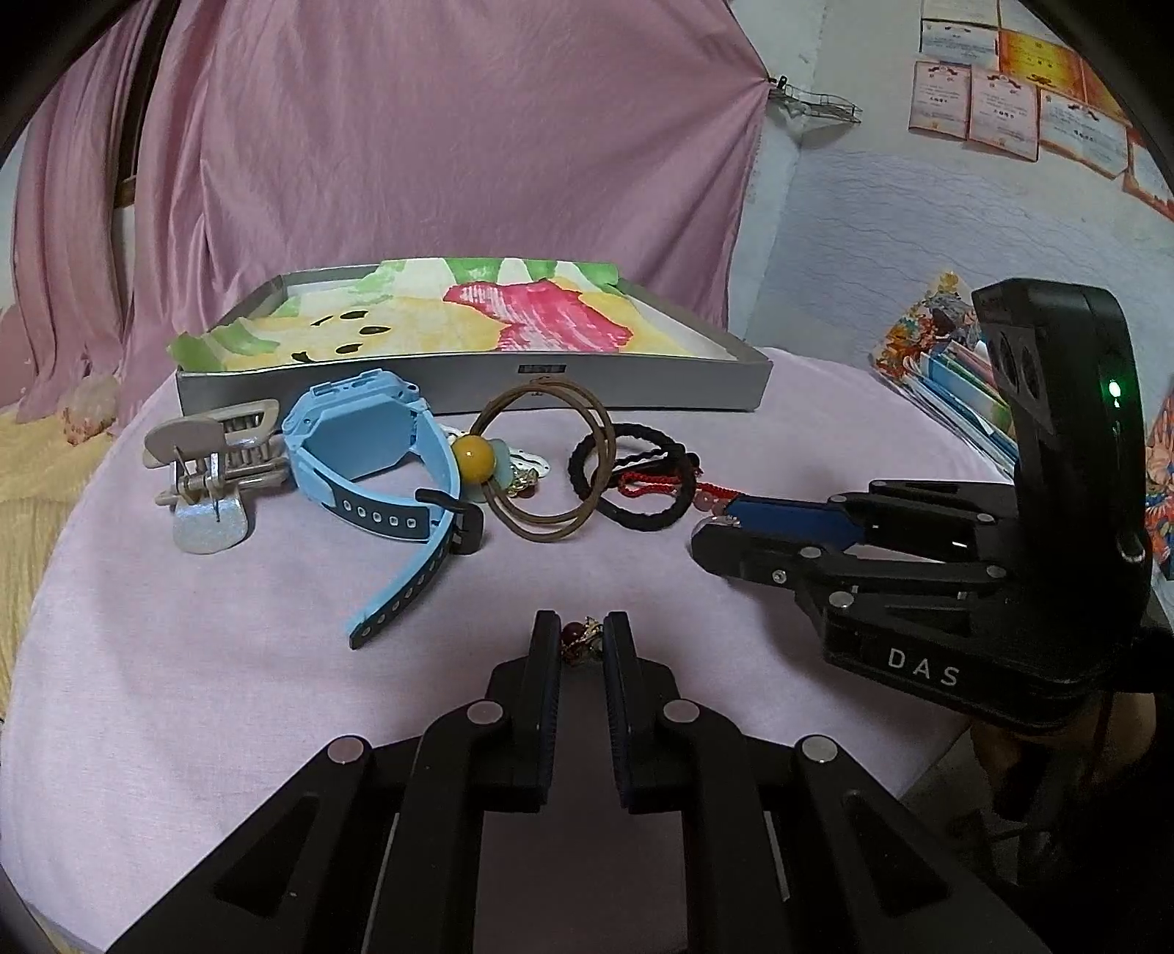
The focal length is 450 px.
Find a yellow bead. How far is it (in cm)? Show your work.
Position in the image: (475, 452)
Opposite edges: (468, 434), (483, 483)
Apparent size = √((483 − 468)² + (483 − 434)²) = 51 px
Actual size ≈ 1.9 cm
Depth = focal length × actual size / apparent size = 450 × 1.9 / 51 = 16.8 cm
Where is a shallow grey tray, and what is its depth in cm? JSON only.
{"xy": [727, 379], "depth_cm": 25.8}
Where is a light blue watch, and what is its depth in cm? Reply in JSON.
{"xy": [352, 428], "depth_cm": 14.5}
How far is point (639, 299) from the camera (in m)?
0.408
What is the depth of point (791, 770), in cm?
6.5
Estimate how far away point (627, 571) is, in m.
0.156
